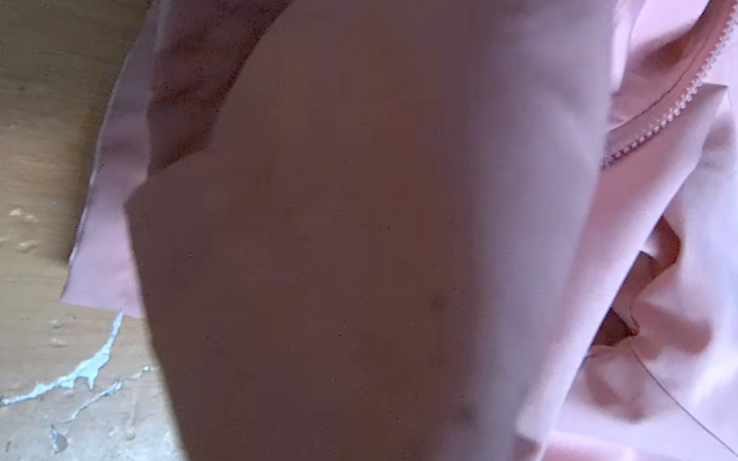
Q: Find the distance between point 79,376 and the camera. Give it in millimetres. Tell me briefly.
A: Along the camera's viewing axis, point 79,376 is 188 millimetres out.
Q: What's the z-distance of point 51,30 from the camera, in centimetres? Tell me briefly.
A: Relative to the camera, point 51,30 sits at a depth of 17 centimetres.
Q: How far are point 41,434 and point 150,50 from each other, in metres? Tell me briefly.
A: The vector from point 41,434 to point 150,50 has a length of 0.11 metres.
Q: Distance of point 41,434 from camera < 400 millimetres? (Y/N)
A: Y
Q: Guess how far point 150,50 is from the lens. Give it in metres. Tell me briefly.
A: From the lens, point 150,50 is about 0.18 metres away.
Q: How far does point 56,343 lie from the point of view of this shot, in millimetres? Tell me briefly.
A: The distance from the camera to point 56,343 is 183 millimetres.
